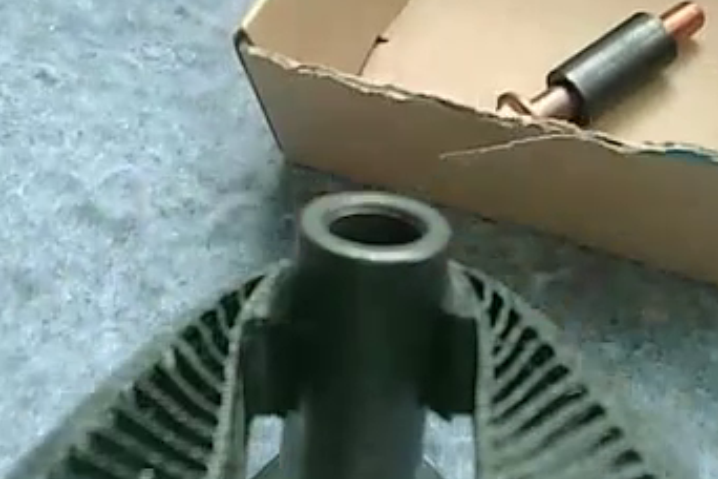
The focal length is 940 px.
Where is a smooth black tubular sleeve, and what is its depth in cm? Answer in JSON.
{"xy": [637, 49], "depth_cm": 26.0}
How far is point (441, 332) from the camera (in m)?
0.114
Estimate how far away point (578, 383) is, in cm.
9.9
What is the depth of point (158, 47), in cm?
30.9
